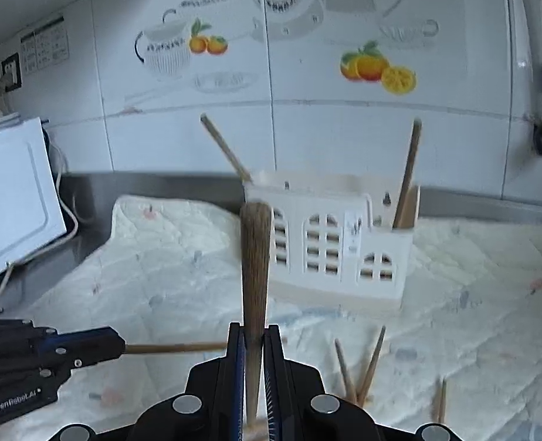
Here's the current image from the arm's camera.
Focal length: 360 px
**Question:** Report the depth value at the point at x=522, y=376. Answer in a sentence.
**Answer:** The camera is 27.4 centimetres from the point at x=522, y=376.

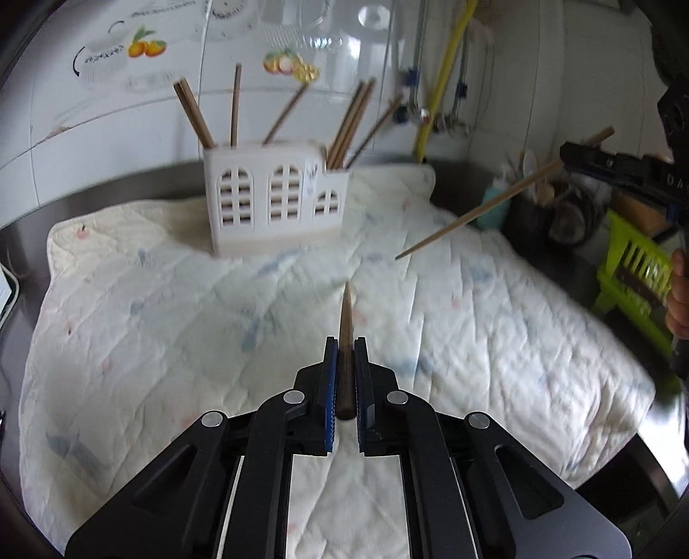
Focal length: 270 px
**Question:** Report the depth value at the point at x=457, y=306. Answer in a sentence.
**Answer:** The camera is 29.4 centimetres from the point at x=457, y=306.

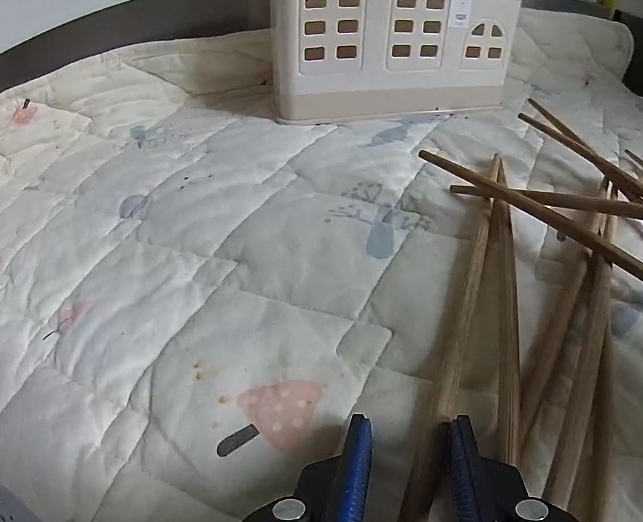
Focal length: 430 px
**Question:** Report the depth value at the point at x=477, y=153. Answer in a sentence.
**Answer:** The camera is 26.0 centimetres from the point at x=477, y=153.

